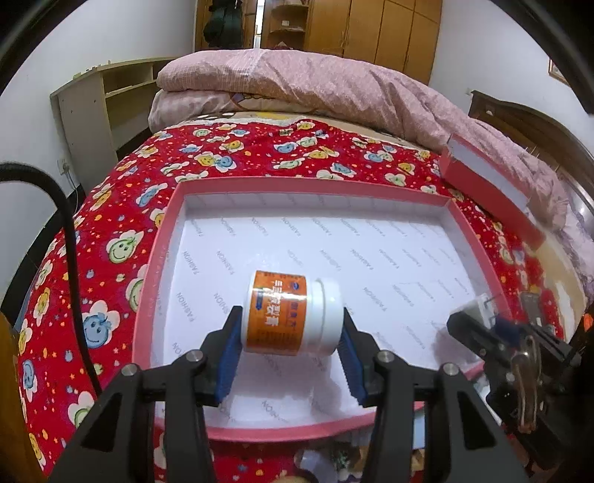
### Okay, and how long is the orange label? Give it in mm.
36

### What's the grasp width for the orange label? Give it in mm.
23

### What is the distance between the camera and the orange label? Give it in mm.
90

### Of the shallow pink box and the folded pink quilt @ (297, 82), which has the smaller depth?
shallow pink box

